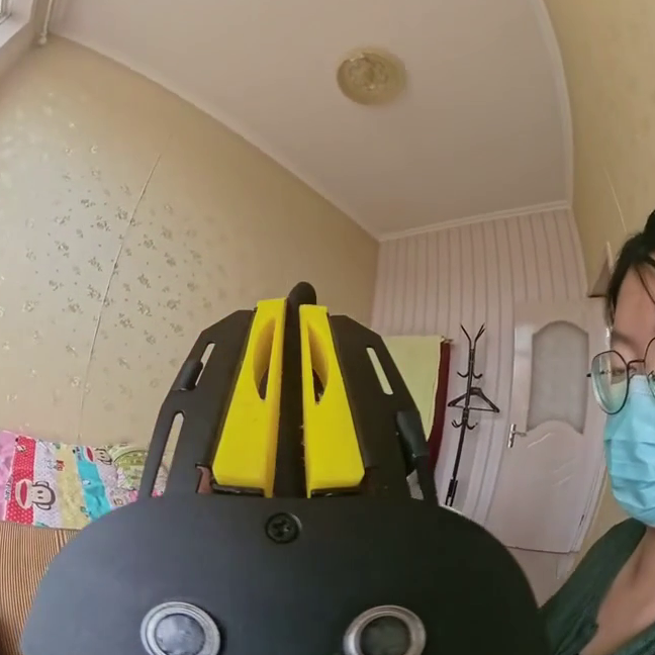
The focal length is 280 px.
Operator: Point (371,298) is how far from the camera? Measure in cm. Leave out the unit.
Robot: 335.8
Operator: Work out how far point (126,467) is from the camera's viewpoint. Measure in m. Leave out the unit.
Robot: 1.129
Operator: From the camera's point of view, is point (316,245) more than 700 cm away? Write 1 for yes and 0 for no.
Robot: 0
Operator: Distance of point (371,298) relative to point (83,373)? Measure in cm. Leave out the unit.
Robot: 292.2
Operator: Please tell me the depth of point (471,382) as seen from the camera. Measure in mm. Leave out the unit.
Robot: 2399
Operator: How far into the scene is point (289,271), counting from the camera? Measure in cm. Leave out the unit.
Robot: 242.6
